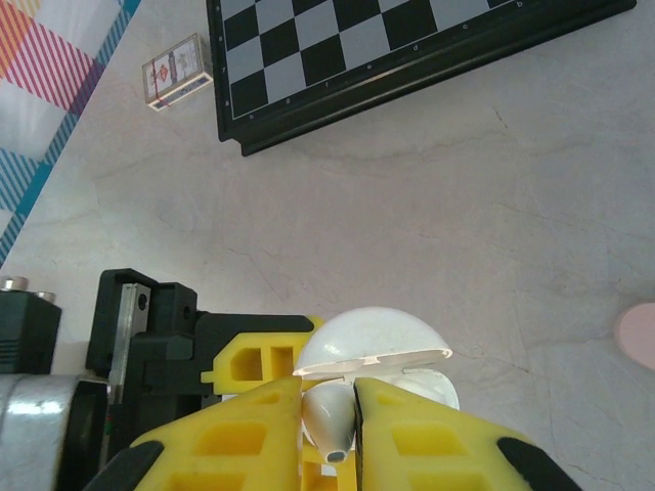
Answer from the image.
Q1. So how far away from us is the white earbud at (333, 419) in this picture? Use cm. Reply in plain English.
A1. The camera sees the white earbud at (333, 419) at a depth of 8.6cm.

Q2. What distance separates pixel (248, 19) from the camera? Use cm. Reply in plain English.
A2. The range from the camera to pixel (248, 19) is 40.6cm.

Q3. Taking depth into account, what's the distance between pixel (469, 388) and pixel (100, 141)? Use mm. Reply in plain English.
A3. Measured point to point, pixel (469, 388) and pixel (100, 141) are 530mm apart.

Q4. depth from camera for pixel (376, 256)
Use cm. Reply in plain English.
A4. In camera coordinates, pixel (376, 256) has a depth of 35.0cm.

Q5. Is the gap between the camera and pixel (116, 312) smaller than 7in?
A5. Yep.

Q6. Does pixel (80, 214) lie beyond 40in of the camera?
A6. Nope.

